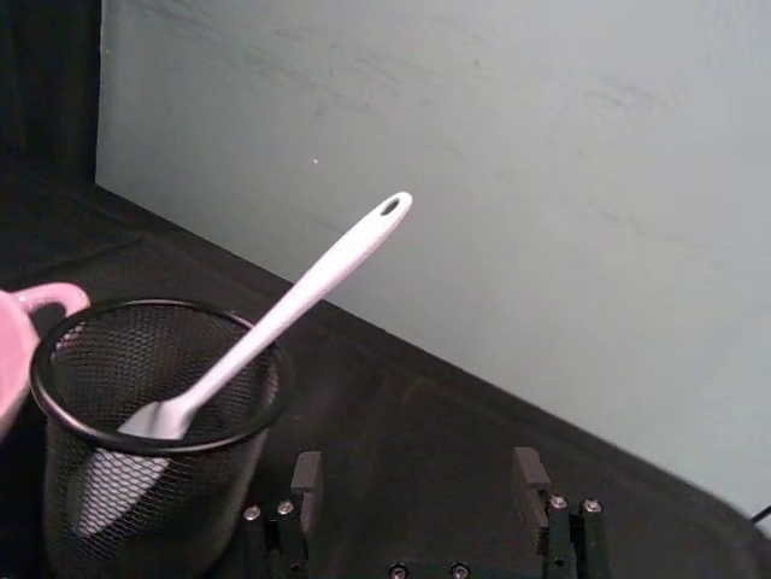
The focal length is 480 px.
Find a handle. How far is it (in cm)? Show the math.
Position in the image: (376, 226)
Edges: (179, 407), (409, 196)
Apparent size = sqrt((409 - 179)**2 + (407 - 196)**2) = 312 px
True size ~ 13.6 cm
Distance = focal length * true size / apparent size = 480 * 13.6 / 312 = 20.9 cm
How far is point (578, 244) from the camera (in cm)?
65.7
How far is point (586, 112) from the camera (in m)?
0.599
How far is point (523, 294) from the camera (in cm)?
70.7
